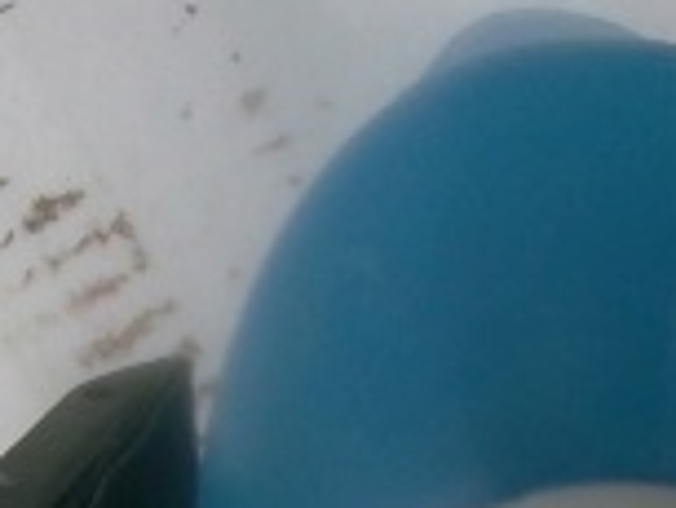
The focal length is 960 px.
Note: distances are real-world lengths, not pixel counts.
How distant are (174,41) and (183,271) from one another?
5.1cm

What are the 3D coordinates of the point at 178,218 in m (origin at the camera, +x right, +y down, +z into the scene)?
(-0.036, -0.008, 0.227)

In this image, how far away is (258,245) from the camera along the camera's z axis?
225 millimetres

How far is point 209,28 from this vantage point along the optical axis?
0.22 metres

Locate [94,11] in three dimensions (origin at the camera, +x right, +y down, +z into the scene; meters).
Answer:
(-0.052, -0.052, 0.220)

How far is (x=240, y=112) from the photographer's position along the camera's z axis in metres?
0.22

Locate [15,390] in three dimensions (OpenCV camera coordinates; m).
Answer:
(-0.079, 0.034, 0.243)

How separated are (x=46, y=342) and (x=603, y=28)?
148 millimetres

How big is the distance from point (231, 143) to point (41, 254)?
0.05m

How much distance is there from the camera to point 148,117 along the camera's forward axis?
22.3cm

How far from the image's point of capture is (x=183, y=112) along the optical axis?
222 millimetres

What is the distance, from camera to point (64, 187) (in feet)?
0.75

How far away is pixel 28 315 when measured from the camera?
238 millimetres

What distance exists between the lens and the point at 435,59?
21.1 centimetres

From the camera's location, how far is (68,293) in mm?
236
